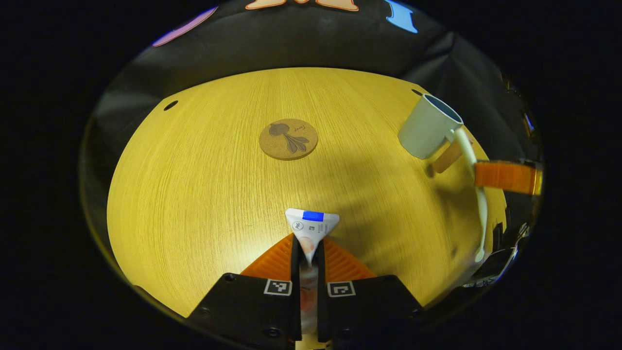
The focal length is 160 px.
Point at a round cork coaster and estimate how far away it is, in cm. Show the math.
Position in the image: (288, 137)
Opposite edges: (259, 139), (318, 139)
Span in the image = 318 - 259 = 59 px
Actual span ≈ 8.3 cm
Distance from the camera = focal length * actual span / span in the image = 160 * 8.3 / 59 = 22.5 cm
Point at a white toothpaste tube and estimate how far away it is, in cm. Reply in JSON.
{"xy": [312, 224], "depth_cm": 12.9}
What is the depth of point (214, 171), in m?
0.176
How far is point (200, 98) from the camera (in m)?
0.276
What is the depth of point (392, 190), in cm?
17.9
